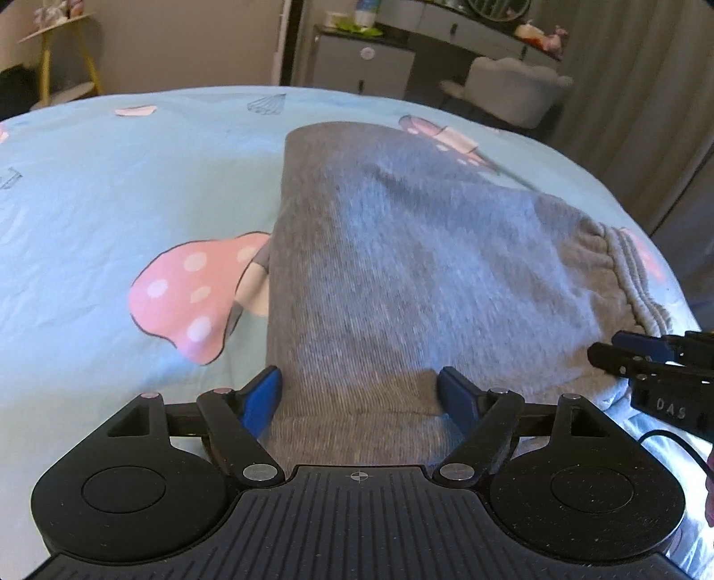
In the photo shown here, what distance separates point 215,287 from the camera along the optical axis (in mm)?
199

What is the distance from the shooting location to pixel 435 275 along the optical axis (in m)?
0.190

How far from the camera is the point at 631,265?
0.788 ft

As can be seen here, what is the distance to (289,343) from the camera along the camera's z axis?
0.155 meters

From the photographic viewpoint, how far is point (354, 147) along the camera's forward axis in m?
0.220

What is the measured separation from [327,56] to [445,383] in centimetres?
134.3

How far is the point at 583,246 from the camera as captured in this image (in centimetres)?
25.2

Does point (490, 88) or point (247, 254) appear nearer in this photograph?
point (247, 254)

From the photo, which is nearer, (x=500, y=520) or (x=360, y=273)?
(x=500, y=520)

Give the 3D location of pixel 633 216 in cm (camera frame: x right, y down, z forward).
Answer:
(104.5, -29.6, 92.4)

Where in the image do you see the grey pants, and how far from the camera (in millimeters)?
(401, 267), 185 millimeters

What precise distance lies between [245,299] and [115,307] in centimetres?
9.2

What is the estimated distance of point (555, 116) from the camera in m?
1.243

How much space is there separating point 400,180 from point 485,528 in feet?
0.681

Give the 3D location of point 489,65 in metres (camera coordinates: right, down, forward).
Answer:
(0.507, -0.893, 1.003)

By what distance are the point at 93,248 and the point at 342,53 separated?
49.53 inches

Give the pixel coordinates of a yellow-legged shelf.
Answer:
(48, 58)

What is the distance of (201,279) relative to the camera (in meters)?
0.201

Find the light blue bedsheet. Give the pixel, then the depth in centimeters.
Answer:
[111, 178], 24.3 centimeters
